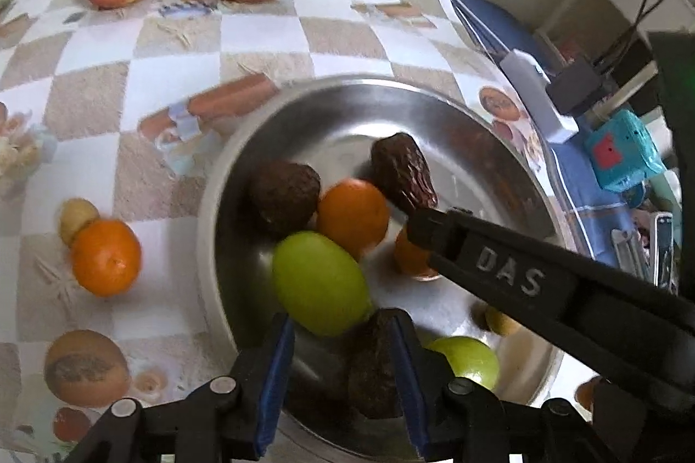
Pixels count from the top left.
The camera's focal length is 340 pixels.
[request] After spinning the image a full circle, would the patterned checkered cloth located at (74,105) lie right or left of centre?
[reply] left
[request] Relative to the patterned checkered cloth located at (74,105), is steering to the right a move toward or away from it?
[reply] away from
